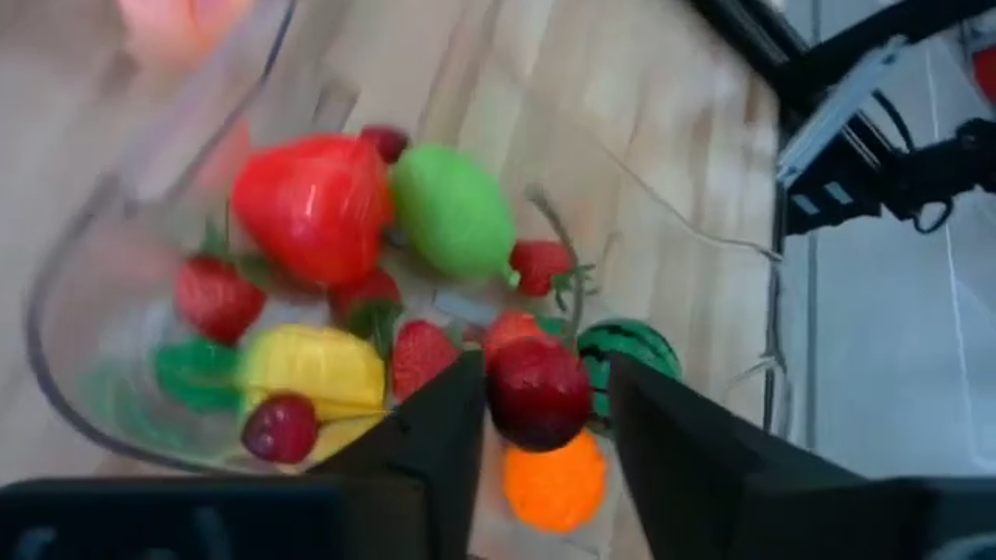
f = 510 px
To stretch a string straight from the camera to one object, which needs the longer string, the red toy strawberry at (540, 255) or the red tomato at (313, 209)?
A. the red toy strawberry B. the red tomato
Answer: A.
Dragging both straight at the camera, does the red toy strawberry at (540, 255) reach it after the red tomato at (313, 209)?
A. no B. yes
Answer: B.
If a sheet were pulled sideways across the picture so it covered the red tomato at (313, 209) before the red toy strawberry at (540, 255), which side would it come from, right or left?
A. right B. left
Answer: B.
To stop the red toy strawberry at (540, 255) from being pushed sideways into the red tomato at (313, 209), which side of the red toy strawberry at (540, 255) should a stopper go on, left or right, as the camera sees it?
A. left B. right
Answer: A.
